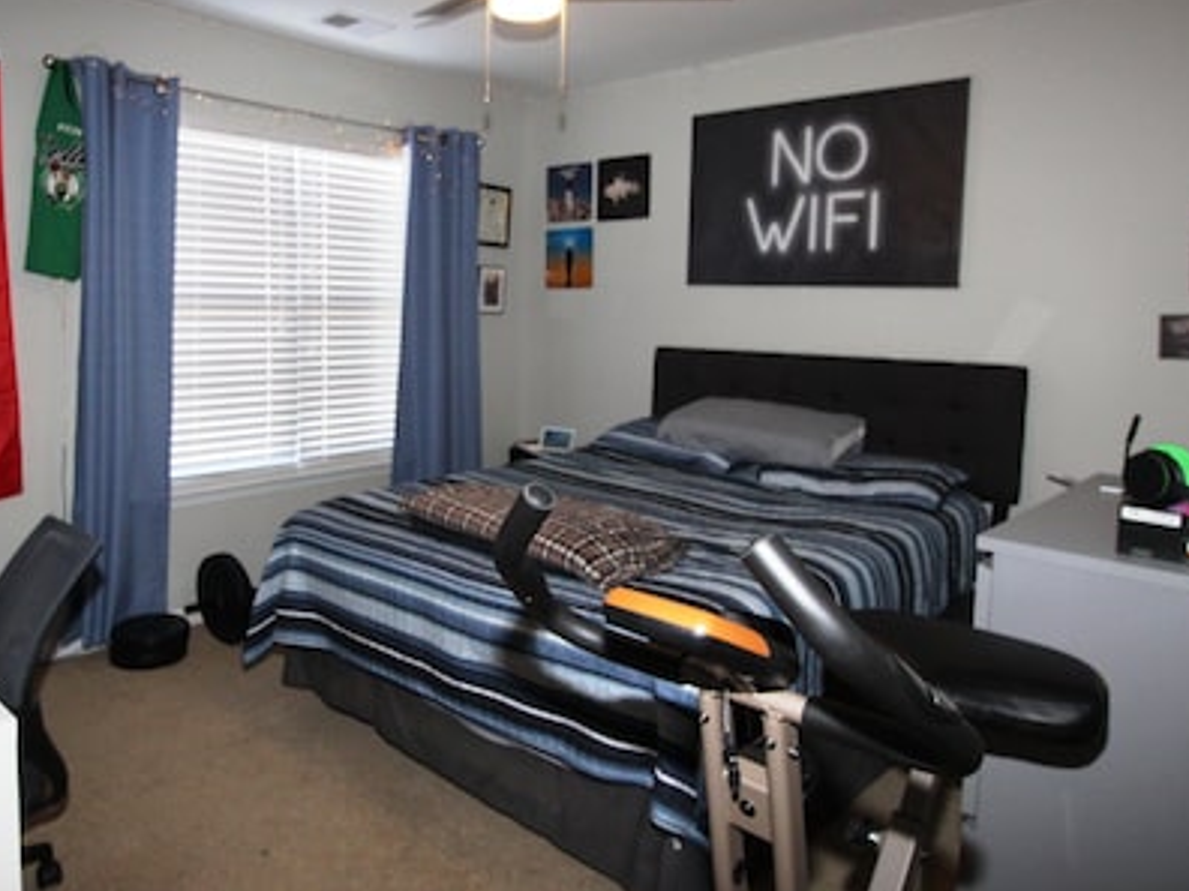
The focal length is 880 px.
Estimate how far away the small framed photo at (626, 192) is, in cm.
462.9
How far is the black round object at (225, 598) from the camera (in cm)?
362.3
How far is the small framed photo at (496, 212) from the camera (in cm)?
488.3
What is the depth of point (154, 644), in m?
3.385
